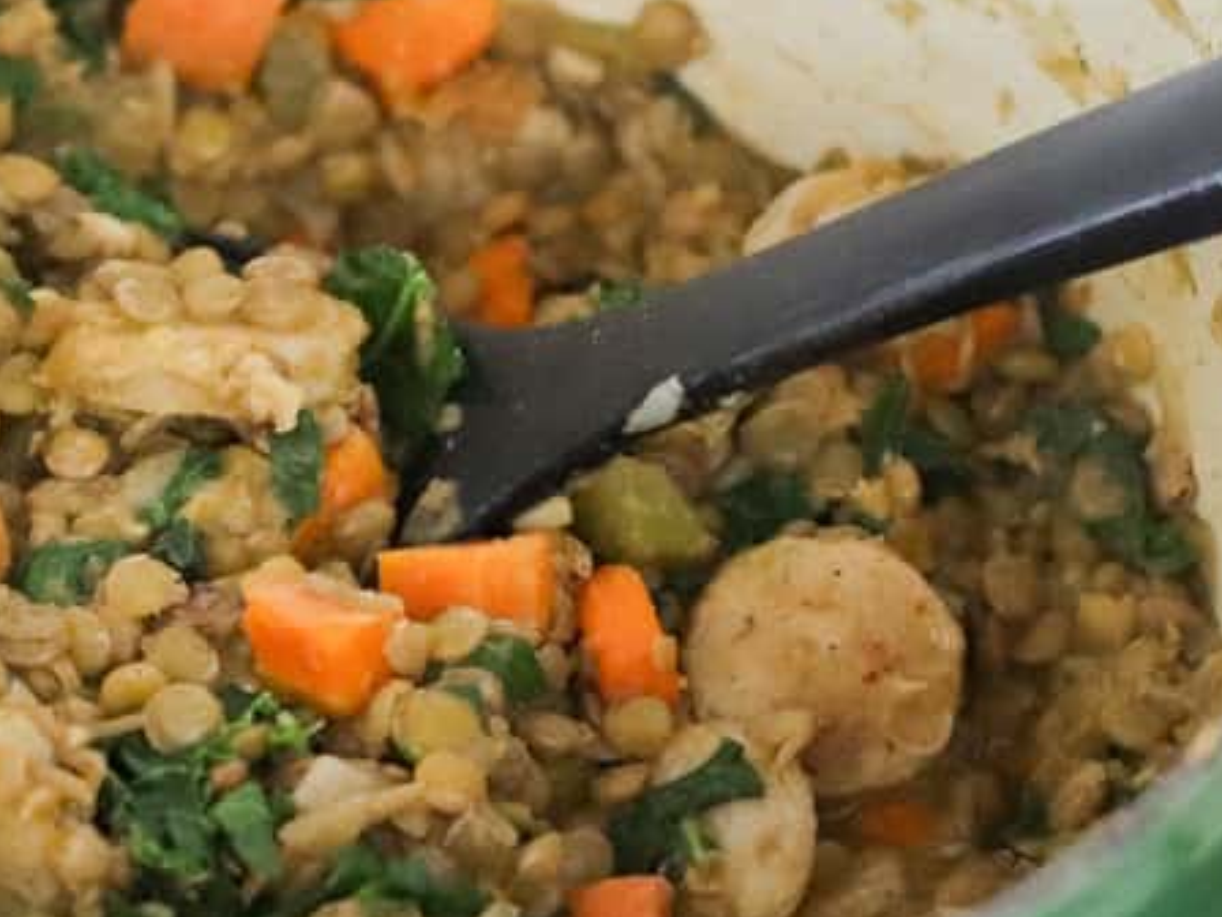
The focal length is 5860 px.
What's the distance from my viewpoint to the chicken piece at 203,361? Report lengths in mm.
Around 641 millimetres.

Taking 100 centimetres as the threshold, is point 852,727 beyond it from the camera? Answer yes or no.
No.

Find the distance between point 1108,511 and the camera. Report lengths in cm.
Roughly 64.7 centimetres from the viewpoint.

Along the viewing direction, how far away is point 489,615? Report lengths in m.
The camera is 0.626 metres from point 489,615.

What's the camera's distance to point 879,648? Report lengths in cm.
Around 62.0 centimetres.

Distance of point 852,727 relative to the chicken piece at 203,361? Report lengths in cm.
8.2 centimetres

